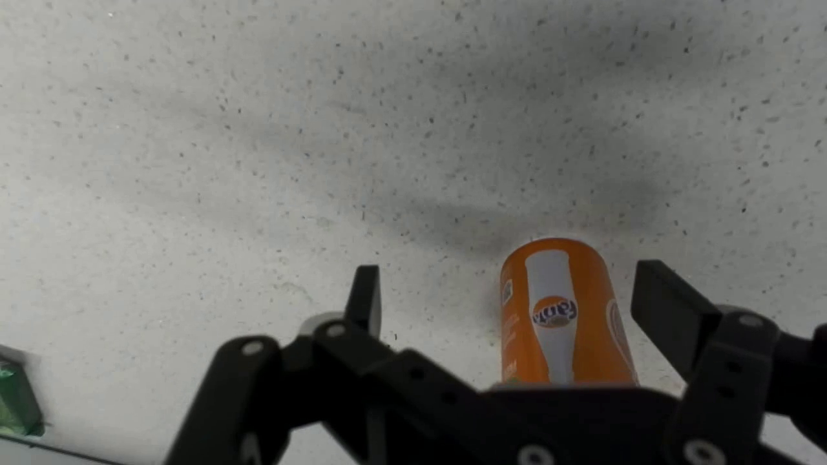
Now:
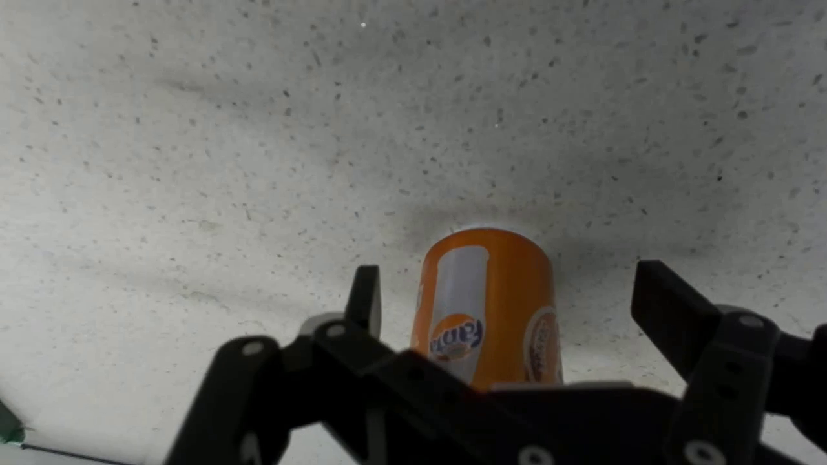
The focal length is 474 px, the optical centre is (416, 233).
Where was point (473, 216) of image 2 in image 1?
[552, 228]
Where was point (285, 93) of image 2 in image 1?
[430, 120]
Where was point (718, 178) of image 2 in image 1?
[743, 210]
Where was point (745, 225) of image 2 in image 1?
[758, 248]
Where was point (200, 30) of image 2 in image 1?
[379, 67]
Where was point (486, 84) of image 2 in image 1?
[586, 127]
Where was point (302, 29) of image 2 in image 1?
[459, 75]
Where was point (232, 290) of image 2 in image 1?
[323, 283]
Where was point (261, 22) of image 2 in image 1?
[429, 67]
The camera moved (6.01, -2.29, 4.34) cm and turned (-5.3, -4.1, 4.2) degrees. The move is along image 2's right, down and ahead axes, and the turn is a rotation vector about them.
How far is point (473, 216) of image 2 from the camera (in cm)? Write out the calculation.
Same point in image 1: (552, 228)
Lens distortion: small
Corrected for the turn = (552, 228) rotated by (5.3, 4.1, -4.2) degrees = (588, 172)
Shift in x = 588 - 473 = 115 px
Pixels from centre = 588 - 416 = 172 px
Depth = (focal length * move right - pixels from centre * move ahead) / shift = (474 * 6.01 - 172 * 4.34) / 115 = (2848.74 - 746.48) / 115 = 2102.26 / 115 = 18.3 cm
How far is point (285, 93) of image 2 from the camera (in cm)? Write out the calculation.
Same point in image 1: (430, 120)
Lens distortion: small
Corrected for the turn = (430, 120) rotated by (5.3, 4.1, -4.2) degrees = (455, 70)
Shift in x = 455 - 285 = 170 px
Pixels from centre = 455 - 416 = 39 px
Depth = (focal length * move right - pixels from centre * move ahead) / shift = (474 * 6.01 - 39 * 4.34) / 170 = (2848.74 - 169.26) / 170 = 2679.48 / 170 = 15.8 cm
